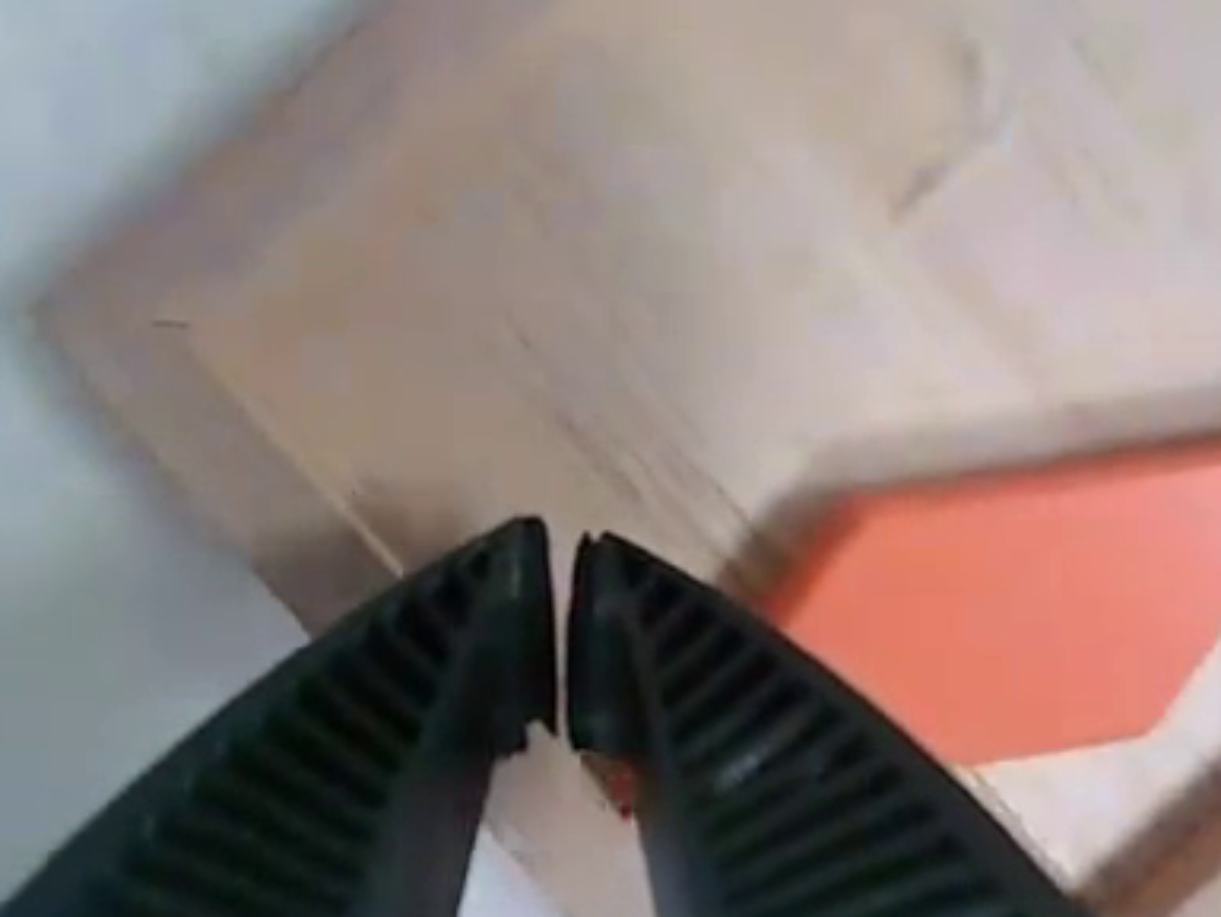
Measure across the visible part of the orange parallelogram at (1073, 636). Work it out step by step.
Real size ≈ 2.8 cm
Endpoints: (1045, 463), (1091, 748)
Size in the image = √((1091 − 1045)² + (748 − 463)²) = 289 px
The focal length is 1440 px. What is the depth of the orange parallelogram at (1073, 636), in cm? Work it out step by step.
Distance = focal length × real size ÷ size in the image = 1440 × 2.8 ÷ 289 = 14.0 cm
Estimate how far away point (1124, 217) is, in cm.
14.6
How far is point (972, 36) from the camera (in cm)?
14.6
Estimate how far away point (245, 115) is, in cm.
14.2
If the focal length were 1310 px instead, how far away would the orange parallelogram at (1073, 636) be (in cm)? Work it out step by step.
Distance = focal length × real size ÷ size in the image = 1310 × 2.8 ÷ 289 = 12.7 cm
